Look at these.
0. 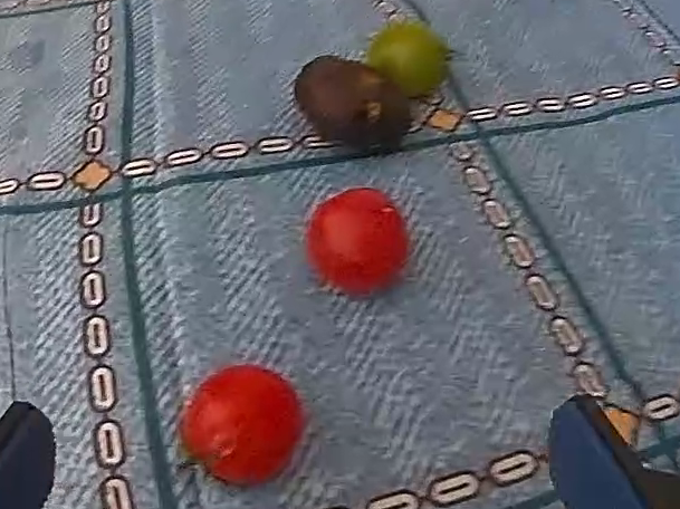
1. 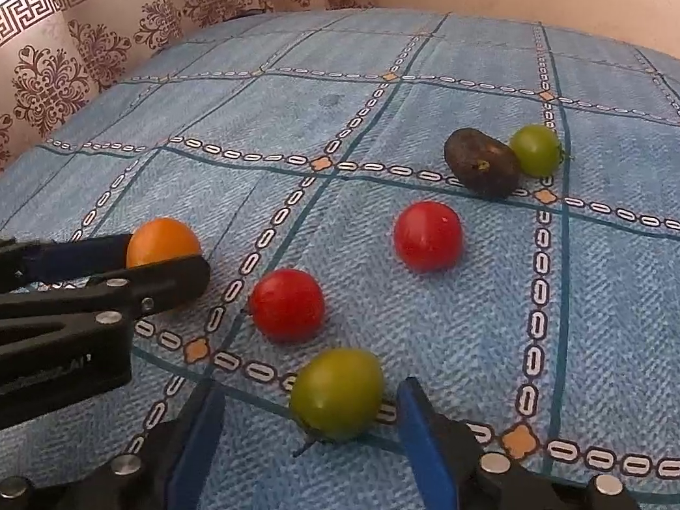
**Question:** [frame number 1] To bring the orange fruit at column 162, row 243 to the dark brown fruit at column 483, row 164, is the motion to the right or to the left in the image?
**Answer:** right

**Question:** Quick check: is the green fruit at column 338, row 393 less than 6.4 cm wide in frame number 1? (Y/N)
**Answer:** Y

